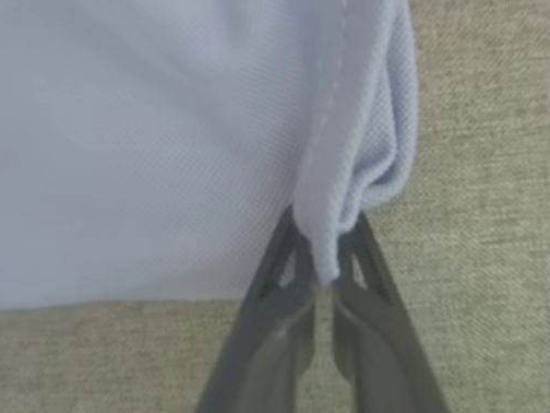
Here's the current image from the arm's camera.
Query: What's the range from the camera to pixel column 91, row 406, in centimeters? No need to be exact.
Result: Approx. 12 cm.
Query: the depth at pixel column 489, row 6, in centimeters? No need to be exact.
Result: Approx. 10 cm.
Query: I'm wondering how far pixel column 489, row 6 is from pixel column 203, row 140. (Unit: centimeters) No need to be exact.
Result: Approx. 6 cm.
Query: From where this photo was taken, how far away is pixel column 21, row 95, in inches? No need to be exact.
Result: Approx. 4 in.
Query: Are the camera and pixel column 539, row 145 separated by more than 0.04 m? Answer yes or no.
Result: Yes.
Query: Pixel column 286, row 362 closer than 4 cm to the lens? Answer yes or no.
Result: No.
